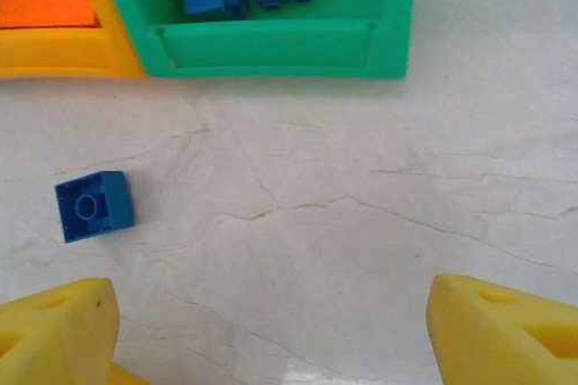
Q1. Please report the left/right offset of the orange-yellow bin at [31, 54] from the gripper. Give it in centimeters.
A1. Left: 12.0 cm

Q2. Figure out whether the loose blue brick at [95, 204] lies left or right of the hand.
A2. Left

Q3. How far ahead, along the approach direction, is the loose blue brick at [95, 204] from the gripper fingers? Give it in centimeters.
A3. About 12.4 cm

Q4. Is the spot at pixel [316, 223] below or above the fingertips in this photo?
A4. Above

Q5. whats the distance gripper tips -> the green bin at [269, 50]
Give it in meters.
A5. About 0.121 m

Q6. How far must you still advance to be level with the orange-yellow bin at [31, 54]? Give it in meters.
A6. About 0.152 m

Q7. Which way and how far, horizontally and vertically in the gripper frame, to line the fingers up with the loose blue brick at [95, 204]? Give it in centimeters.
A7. Left: 9.0 cm, down: 6.4 cm

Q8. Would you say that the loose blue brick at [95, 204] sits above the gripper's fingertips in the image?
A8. Yes

